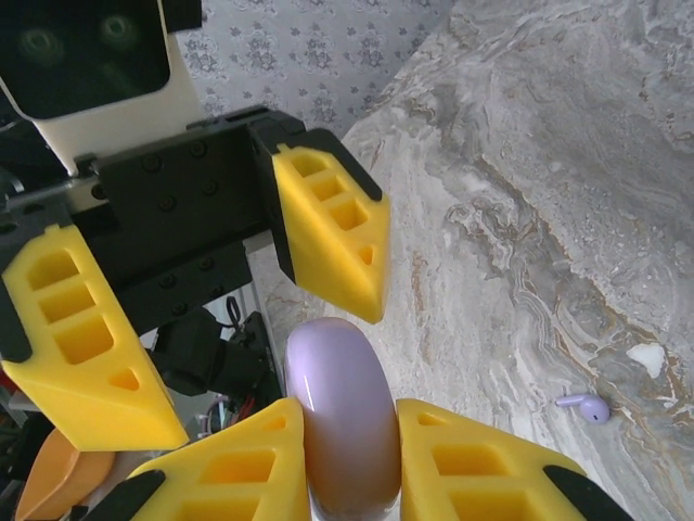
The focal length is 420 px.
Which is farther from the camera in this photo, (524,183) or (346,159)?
(524,183)

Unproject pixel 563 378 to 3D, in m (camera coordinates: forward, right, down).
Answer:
(0.289, 0.148, 0.081)

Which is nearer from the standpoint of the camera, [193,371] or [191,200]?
[191,200]

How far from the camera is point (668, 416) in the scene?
0.790ft

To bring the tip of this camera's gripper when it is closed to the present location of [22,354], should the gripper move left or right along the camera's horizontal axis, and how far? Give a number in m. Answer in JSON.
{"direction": "left", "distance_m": 0.073}

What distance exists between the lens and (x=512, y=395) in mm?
308

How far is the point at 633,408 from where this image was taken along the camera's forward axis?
0.833 feet

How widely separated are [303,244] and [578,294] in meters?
0.25

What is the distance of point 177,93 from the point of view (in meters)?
0.14

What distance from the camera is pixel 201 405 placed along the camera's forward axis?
619 millimetres

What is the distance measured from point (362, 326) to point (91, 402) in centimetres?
36.9

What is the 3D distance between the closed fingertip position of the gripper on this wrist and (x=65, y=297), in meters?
0.08

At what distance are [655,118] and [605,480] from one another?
26.5 centimetres

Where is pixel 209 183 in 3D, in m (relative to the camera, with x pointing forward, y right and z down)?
(0.154, -0.050, -0.028)

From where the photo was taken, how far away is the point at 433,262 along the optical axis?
1.385 ft

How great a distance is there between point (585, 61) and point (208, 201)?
40.3 cm

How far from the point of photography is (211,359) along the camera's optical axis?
1.568 ft

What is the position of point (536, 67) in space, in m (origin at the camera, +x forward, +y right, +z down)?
(0.441, 0.197, -0.203)

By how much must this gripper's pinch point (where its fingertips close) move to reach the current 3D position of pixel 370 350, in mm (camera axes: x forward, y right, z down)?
(0, 4, -16)

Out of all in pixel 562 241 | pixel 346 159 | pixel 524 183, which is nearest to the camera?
pixel 346 159

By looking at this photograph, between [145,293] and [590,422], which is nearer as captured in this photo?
[145,293]

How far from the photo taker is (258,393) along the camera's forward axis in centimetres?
50.8

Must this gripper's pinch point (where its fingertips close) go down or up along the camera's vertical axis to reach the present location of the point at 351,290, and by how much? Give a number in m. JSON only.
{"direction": "up", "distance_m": 0.027}

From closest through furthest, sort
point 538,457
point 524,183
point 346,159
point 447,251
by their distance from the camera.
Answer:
point 538,457 → point 346,159 → point 524,183 → point 447,251

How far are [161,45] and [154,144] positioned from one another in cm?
3.5

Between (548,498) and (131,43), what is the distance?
0.14 meters

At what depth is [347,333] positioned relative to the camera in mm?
95
